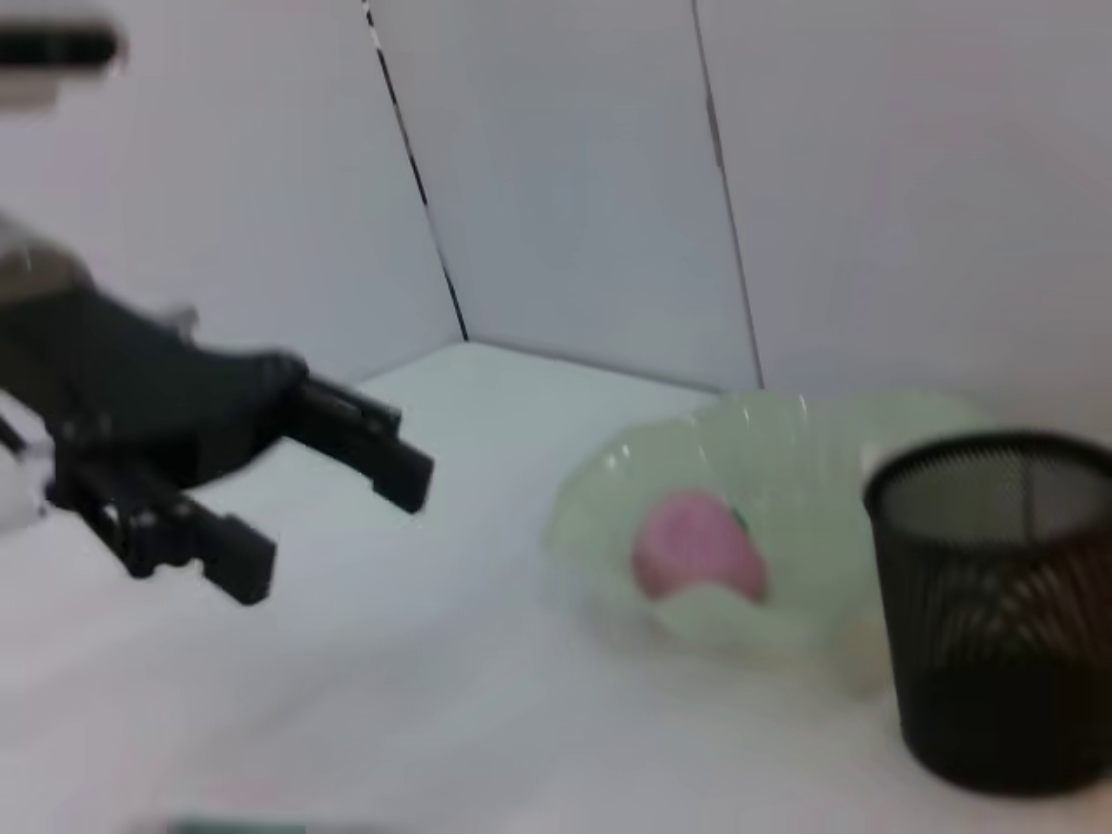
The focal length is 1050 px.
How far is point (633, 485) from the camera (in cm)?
55.0
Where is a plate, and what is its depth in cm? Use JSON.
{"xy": [591, 504], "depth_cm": 52.7}
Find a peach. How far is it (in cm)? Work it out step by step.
Pixel: (695, 544)
Opposite edges: (635, 543), (753, 545)
Apparent size = √((753 − 635)² + (545 − 543)²) = 118 px
True size ≈ 5.5 cm
Distance from the camera = focal length × true size / apparent size = 1050 × 5.5 / 118 = 48.9 cm
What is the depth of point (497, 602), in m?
0.56
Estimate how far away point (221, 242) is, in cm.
89.7
